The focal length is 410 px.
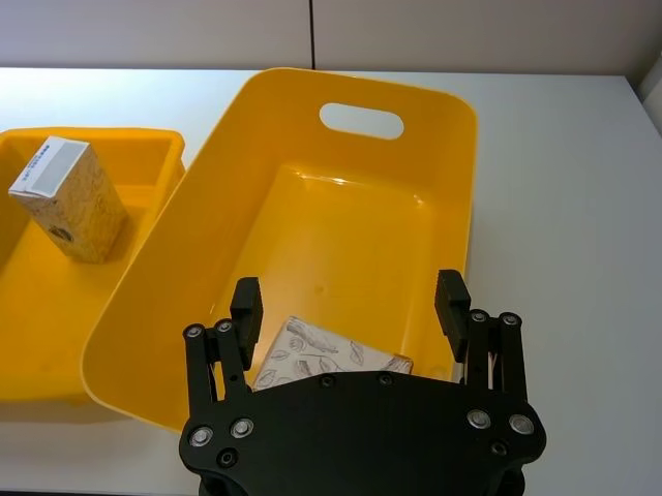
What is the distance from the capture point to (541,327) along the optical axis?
0.380 metres

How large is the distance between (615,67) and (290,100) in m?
0.441

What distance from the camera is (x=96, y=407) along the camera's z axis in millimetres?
321

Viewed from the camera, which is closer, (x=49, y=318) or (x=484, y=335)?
(x=484, y=335)

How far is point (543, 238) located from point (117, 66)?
590 millimetres

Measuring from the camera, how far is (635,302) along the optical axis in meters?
0.401

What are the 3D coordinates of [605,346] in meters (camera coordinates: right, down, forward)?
(0.254, 0.093, 0.375)

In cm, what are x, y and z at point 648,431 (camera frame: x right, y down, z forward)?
(26.4, 15.5, 33.8)

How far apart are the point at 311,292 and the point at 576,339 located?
0.251 m

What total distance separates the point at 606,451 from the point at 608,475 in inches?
0.72

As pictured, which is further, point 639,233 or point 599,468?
point 639,233

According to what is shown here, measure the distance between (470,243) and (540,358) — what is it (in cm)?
12.9

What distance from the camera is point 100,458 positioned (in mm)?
305

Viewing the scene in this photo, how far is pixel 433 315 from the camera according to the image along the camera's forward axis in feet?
1.126

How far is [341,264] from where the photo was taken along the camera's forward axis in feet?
1.320

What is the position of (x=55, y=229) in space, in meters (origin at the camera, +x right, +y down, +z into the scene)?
(-0.236, -0.015, 0.343)

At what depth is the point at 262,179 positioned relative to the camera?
1.404 feet

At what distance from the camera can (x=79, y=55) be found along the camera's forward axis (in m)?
0.547

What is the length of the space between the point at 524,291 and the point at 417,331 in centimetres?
12.4

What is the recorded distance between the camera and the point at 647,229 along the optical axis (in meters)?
0.451

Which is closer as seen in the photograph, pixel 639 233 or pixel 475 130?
pixel 475 130

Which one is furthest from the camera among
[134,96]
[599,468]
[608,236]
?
[134,96]

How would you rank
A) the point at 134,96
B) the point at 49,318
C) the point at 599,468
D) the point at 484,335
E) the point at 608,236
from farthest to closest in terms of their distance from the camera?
1. the point at 134,96
2. the point at 608,236
3. the point at 49,318
4. the point at 599,468
5. the point at 484,335
